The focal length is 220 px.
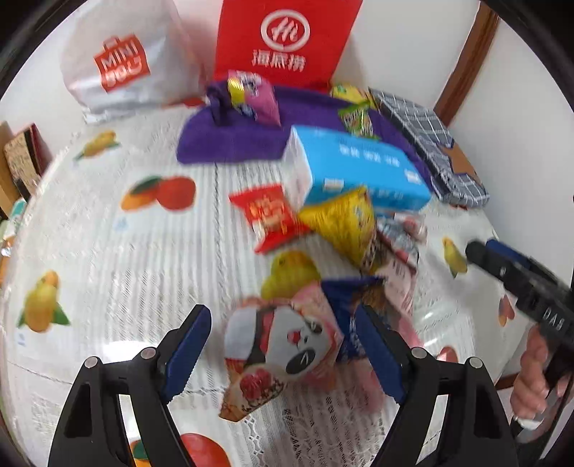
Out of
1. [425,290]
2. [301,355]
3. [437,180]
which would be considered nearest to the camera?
[301,355]

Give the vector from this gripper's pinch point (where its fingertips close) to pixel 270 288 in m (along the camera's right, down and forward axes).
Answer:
(-0.009, -0.004, 0.041)

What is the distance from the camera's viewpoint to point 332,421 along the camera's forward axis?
12.4 centimetres

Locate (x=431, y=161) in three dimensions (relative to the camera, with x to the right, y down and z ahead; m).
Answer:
(0.268, -0.158, 0.307)

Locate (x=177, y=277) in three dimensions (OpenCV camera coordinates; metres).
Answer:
(-0.083, 0.022, 0.159)

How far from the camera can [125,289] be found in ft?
0.466

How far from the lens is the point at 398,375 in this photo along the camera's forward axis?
2.39 inches

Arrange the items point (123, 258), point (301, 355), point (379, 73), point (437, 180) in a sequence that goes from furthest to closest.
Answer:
point (379, 73)
point (437, 180)
point (123, 258)
point (301, 355)

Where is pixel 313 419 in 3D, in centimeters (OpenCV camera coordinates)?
(2.2, 12.3, 12.4)

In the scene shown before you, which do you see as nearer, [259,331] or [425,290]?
[259,331]

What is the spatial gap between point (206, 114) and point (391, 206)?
9.52 inches

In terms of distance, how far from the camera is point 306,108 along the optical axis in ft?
1.163

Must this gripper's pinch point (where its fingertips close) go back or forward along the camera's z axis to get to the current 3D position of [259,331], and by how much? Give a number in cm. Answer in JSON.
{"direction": "back", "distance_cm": 3.7}

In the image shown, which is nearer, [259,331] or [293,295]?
[259,331]

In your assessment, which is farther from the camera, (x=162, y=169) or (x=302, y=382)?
(x=162, y=169)

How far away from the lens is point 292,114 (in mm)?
331

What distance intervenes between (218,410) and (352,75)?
2.220 ft

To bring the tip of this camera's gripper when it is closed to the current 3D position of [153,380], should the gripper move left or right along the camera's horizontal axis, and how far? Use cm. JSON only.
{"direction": "left", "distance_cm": 4.4}

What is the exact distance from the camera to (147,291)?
0.146 metres

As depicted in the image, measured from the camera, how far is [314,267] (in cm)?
19.0

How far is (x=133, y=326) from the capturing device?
0.129 metres

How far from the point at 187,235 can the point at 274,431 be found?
0.172 m

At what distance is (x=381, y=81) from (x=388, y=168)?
0.479m

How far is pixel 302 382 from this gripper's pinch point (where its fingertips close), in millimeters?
63

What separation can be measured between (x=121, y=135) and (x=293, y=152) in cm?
26.8

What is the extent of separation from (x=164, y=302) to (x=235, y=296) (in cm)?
5.5

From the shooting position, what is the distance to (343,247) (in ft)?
0.618
